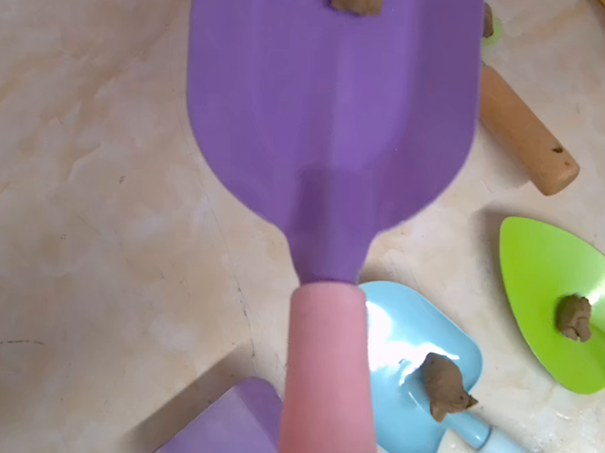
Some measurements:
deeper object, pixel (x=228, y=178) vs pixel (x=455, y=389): pixel (x=455, y=389)
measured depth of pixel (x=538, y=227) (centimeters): 25
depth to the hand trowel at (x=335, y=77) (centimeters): 12
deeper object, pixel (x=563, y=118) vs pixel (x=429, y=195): pixel (x=563, y=118)
